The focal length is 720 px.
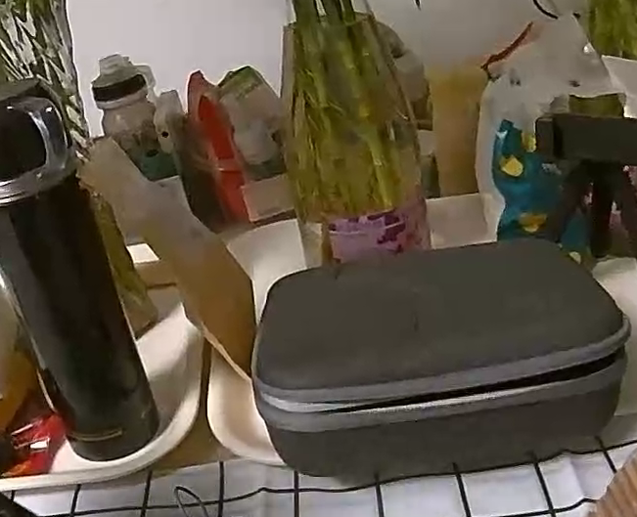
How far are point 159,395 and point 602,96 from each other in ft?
1.233

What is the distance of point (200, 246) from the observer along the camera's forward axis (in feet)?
1.554

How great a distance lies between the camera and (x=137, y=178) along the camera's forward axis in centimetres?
46.0

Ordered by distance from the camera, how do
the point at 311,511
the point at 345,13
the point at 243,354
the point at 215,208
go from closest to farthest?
the point at 311,511, the point at 243,354, the point at 345,13, the point at 215,208

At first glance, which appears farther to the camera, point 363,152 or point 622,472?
point 363,152

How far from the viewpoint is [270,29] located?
99.2cm

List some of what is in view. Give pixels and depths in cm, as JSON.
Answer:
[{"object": "black flask", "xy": [54, 278], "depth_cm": 38.8}]

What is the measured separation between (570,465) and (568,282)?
0.334 ft

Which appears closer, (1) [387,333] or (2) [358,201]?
(1) [387,333]

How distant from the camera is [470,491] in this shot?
0.384m

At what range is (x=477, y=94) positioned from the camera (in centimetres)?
71.0

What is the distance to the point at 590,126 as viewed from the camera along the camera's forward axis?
446 millimetres

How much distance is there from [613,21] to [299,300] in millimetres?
333

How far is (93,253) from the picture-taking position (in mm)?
399

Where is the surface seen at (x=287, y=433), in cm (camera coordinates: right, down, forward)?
(-1.5, 8.8, 36.6)

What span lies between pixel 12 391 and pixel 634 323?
436 mm

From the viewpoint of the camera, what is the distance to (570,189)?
0.491 m

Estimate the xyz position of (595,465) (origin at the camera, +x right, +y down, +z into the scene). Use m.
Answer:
(0.160, 0.109, 0.386)
